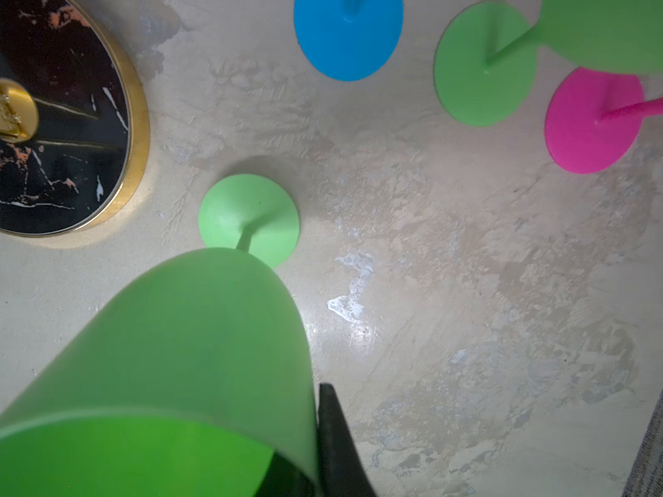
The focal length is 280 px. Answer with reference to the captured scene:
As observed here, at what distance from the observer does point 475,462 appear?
0.961ft

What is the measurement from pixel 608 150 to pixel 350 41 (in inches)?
8.45

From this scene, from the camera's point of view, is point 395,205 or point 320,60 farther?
point 395,205

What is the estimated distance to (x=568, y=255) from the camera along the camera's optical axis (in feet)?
0.819

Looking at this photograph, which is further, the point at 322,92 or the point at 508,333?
the point at 508,333

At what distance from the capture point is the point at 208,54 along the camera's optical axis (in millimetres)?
188

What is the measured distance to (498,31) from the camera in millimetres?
201

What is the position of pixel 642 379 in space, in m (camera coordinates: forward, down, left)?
(0.288, 0.117, -0.297)

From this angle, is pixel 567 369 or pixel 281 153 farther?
pixel 567 369

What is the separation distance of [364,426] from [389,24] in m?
0.312

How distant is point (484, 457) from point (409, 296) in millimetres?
187

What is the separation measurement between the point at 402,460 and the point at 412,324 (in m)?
0.138

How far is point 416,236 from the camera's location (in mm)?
233

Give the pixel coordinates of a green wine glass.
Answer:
(189, 343)

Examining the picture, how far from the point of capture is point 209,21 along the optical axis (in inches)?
7.25

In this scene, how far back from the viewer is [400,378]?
262mm

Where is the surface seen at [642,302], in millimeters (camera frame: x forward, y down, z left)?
(268, 45, -278)

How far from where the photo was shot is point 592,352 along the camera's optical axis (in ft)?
0.903
